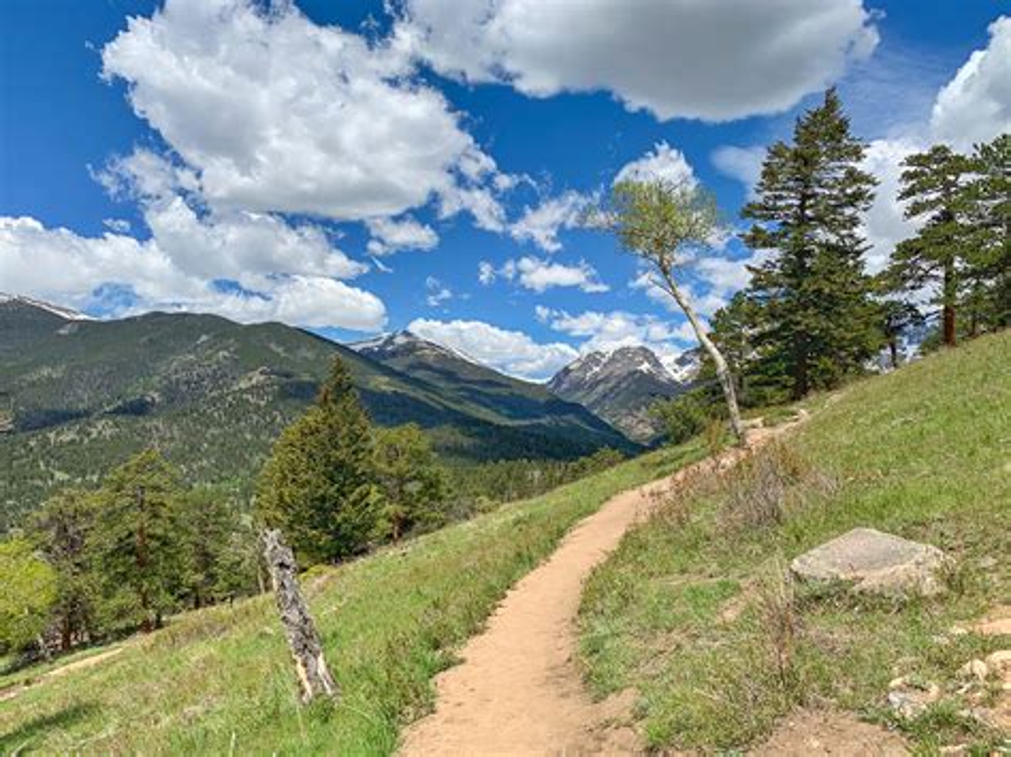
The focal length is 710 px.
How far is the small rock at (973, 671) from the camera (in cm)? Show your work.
Edges: (957, 672), (990, 672)
True size ≈ 30.3 cm
Size in the image = 990 - 957 = 33 px
Depth = focal length · true size / size in the image = 710 · 30.3 / 33 = 651.9 cm
